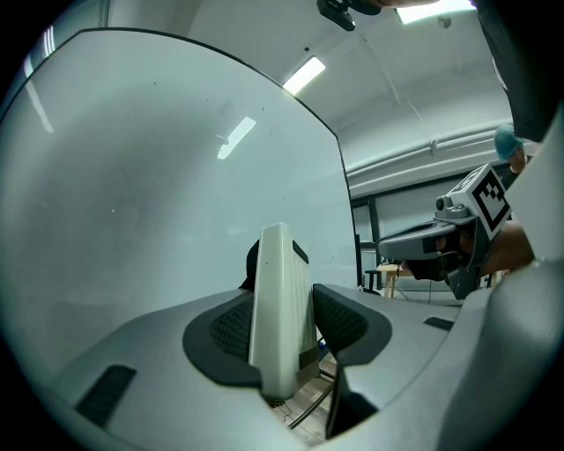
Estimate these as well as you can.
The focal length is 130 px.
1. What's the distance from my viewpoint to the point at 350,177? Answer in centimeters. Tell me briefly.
202.5 cm from the camera.
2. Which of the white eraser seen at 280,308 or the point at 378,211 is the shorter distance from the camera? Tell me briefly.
Looks like the white eraser seen at 280,308.
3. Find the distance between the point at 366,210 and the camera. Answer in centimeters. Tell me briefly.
Depth: 232.2 cm.
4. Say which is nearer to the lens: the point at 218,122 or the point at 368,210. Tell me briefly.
The point at 218,122, it seems.
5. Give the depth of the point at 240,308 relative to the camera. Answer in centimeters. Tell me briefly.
It's about 6.8 cm away.
